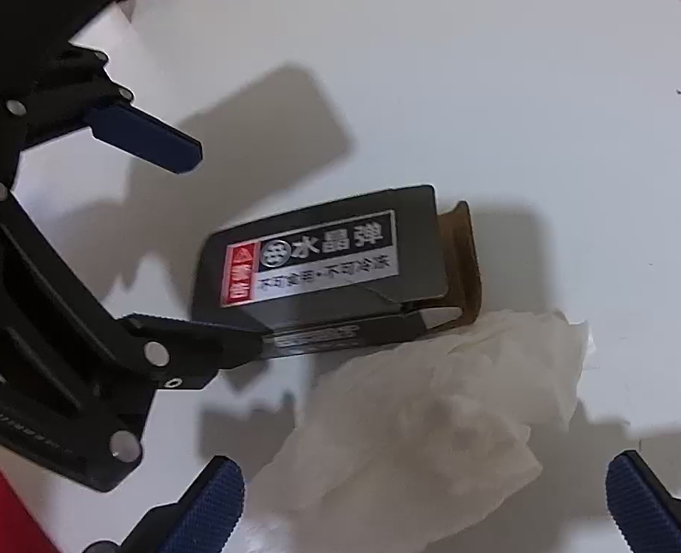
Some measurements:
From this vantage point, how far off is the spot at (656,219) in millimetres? 153 millimetres
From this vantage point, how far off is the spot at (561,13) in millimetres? 229 millimetres
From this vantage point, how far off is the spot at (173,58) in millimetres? 342 millimetres
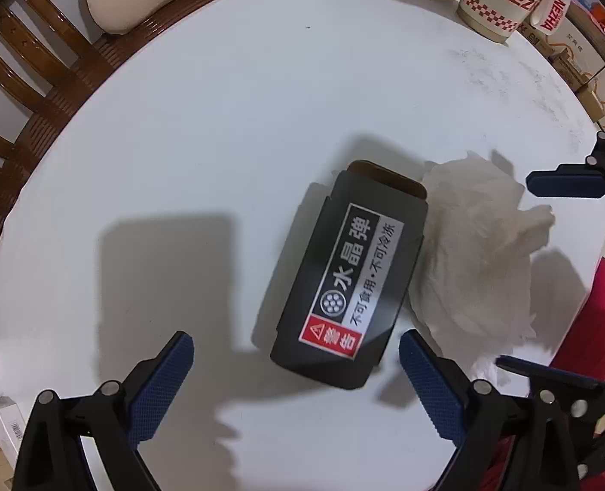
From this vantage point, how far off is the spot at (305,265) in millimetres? 118 millimetres
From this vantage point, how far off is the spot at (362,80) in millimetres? 158 millimetres
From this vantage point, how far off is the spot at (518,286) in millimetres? 90 millimetres
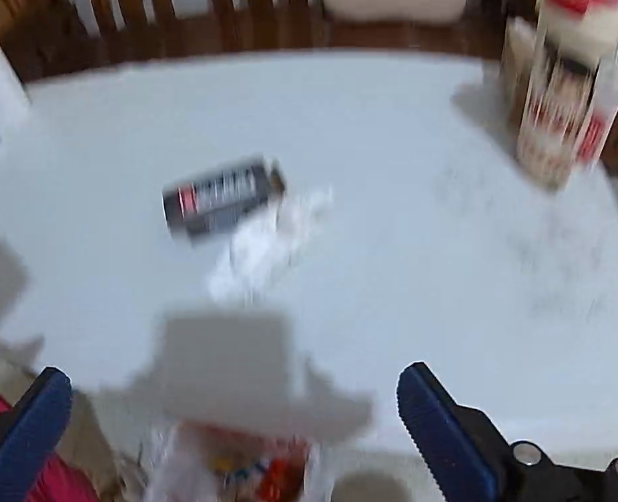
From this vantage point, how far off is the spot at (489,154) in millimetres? 396 millimetres
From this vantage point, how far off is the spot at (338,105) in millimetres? 457 millimetres
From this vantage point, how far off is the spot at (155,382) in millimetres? 288 millimetres
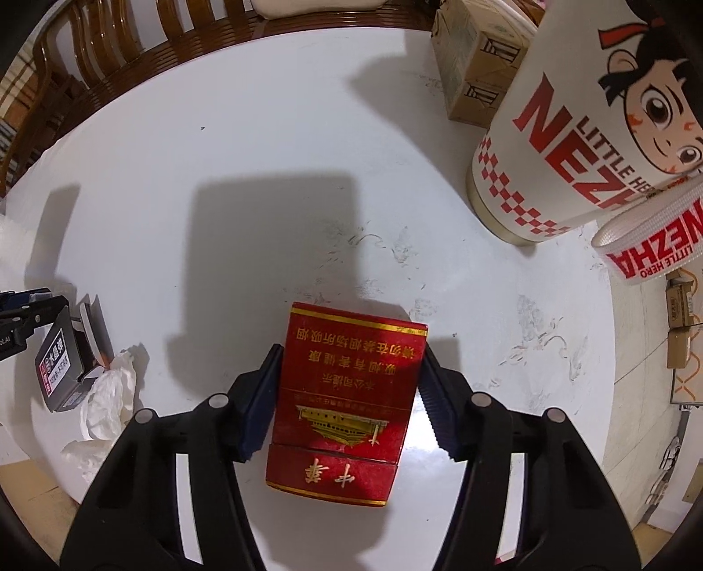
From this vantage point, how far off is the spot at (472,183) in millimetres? 130 millimetres
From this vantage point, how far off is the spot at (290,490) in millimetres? 88 millimetres
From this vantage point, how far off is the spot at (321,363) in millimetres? 100 millimetres
